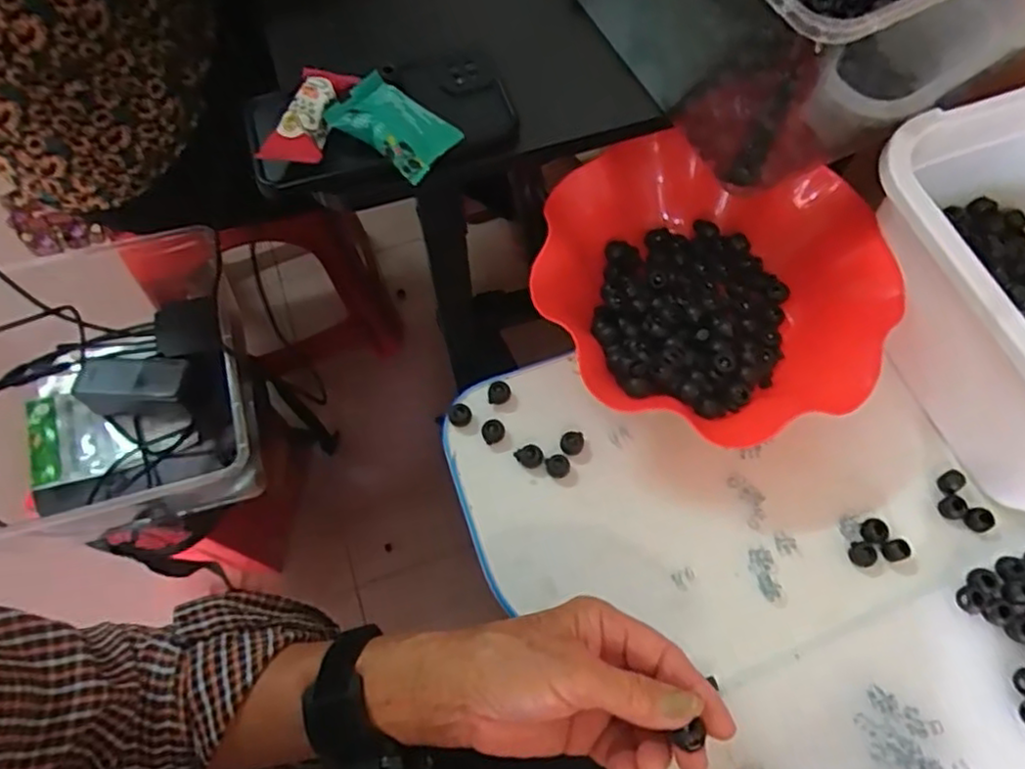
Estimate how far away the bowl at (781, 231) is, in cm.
44.6
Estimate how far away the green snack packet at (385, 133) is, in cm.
39.6
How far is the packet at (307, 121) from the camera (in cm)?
39.1
